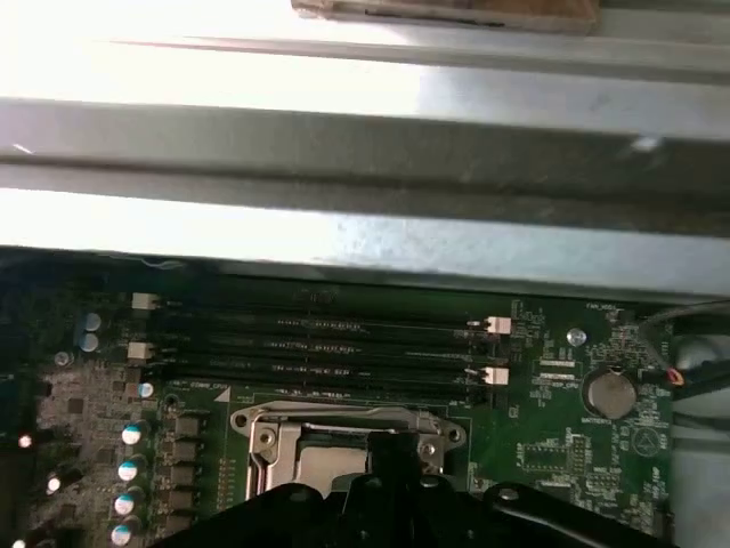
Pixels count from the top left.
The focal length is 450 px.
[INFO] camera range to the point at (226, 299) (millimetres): 203
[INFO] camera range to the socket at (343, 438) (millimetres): 193
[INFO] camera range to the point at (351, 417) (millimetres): 196
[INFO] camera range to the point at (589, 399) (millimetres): 194
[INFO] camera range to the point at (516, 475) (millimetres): 197
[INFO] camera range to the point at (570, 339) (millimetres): 200
